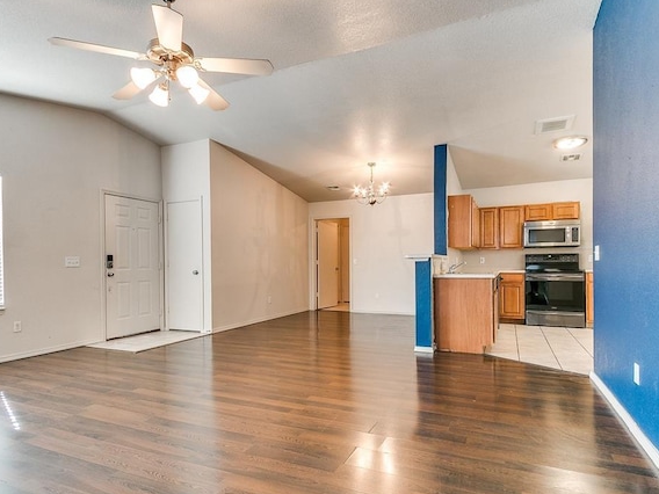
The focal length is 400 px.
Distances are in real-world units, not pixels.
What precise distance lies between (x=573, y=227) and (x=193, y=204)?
603cm

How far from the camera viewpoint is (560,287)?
20.7 feet

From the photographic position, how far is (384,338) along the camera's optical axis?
17.9ft

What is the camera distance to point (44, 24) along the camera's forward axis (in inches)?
115

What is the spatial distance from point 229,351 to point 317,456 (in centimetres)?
272

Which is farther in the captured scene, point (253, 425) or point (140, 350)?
point (140, 350)

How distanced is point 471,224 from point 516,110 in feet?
5.80

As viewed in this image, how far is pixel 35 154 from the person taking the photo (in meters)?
4.55

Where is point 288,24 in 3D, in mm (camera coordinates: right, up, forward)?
(-317, 1701, 3049)

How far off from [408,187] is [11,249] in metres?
6.06

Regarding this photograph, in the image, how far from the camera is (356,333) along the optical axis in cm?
582

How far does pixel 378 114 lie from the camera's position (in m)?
4.81

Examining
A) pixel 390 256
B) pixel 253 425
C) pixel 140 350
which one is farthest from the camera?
pixel 390 256

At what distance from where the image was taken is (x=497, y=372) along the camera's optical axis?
374 centimetres

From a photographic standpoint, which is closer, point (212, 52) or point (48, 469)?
point (48, 469)

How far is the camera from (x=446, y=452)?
7.10 ft

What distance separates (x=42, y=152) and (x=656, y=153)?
5687mm

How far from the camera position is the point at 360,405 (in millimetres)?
2884

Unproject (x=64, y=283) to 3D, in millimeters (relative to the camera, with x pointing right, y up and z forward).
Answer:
(-3249, -447, 4805)

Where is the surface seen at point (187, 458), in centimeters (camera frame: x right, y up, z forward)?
(-76, -113, 211)

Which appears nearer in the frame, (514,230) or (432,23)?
(432,23)

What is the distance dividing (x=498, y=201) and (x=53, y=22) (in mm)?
6891

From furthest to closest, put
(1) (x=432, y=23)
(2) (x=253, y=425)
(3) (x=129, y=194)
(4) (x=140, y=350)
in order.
1. (3) (x=129, y=194)
2. (4) (x=140, y=350)
3. (1) (x=432, y=23)
4. (2) (x=253, y=425)
